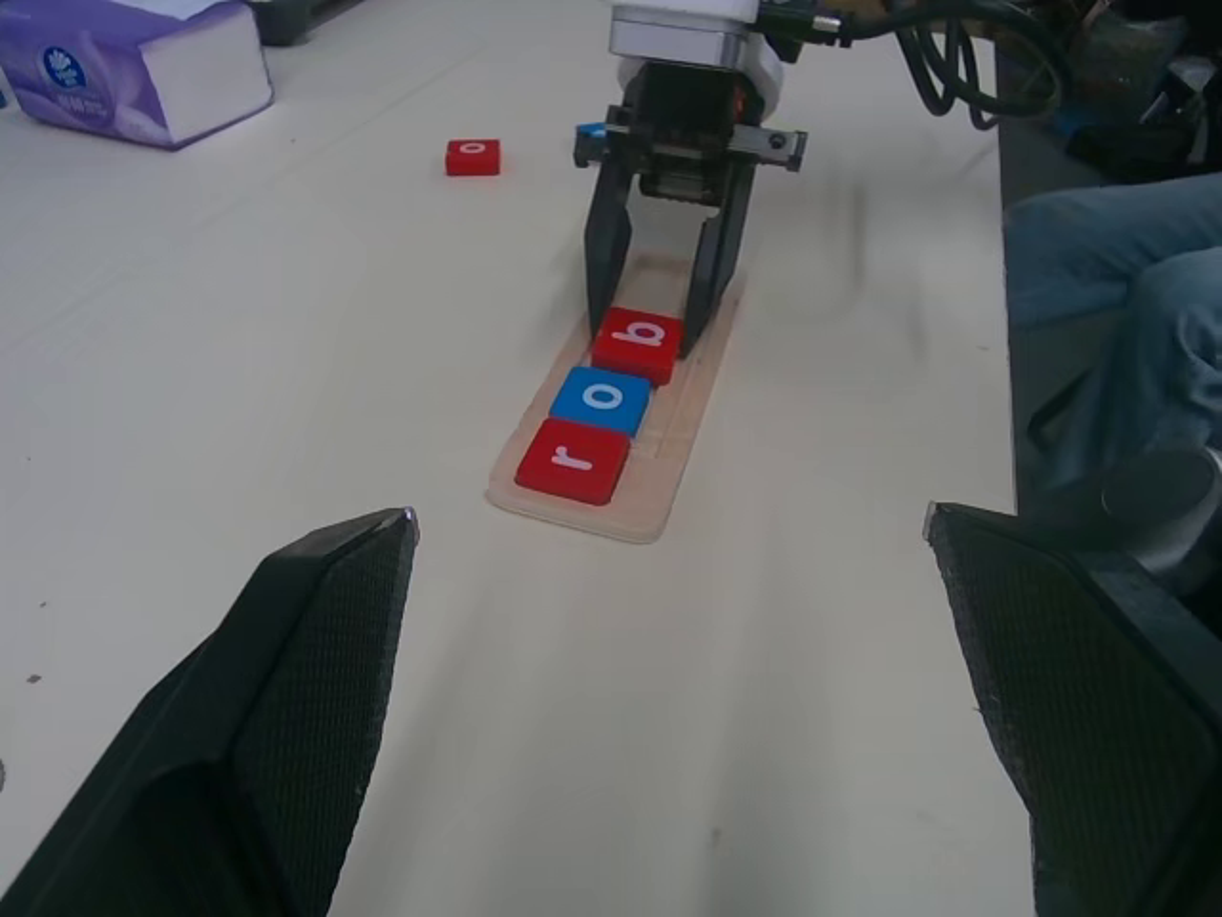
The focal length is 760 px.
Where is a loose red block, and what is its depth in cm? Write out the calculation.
Pixel: (472, 159)
Edges: (445, 157), (501, 157)
Span in pixels = 501 - 445 = 56 px
Actual span ~ 2.7 cm
Depth = focal length * actual span / span in pixels = 760 * 2.7 / 56 = 36.6 cm
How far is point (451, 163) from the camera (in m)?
0.370
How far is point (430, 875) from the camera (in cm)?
14.6
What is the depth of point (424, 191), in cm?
36.4
